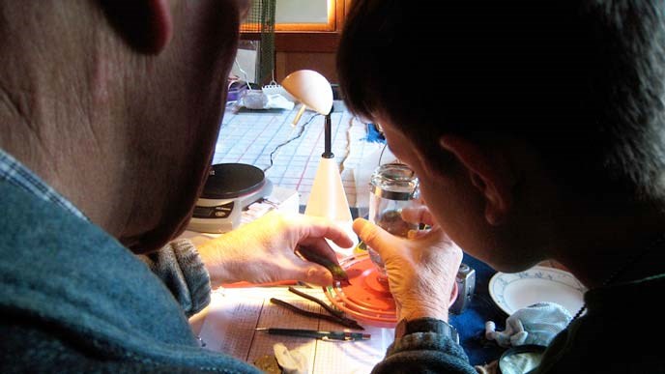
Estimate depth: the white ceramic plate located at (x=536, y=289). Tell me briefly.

Maybe 104.9 centimetres.

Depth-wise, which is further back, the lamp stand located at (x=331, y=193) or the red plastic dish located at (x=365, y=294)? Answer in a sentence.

The lamp stand is deeper.

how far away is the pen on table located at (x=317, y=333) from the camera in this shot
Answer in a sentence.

Its depth is about 93.3 centimetres.

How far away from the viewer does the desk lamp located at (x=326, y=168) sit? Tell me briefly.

Roughly 117.5 centimetres.

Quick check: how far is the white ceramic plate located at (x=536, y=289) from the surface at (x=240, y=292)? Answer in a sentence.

I'd say 45.1 centimetres.

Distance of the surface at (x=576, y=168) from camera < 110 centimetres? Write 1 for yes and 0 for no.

1

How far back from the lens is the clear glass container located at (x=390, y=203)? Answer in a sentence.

It's 111.9 centimetres away.

